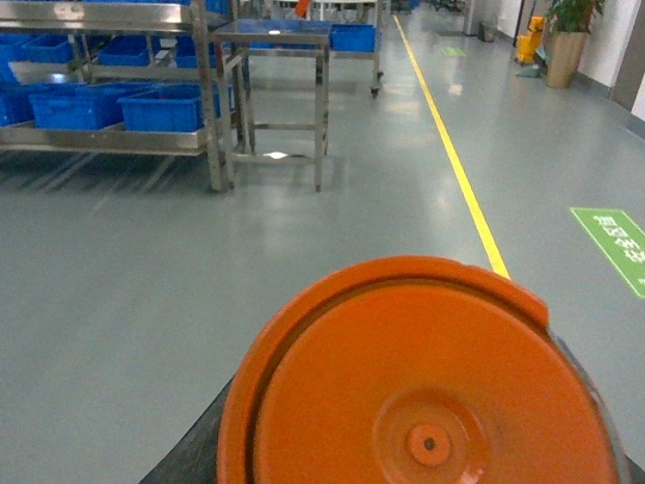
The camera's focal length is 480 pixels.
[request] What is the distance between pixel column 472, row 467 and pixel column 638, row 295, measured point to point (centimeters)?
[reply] 212.6
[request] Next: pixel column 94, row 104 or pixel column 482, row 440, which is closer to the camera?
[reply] pixel column 482, row 440
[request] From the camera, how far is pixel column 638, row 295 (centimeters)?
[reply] 182.2
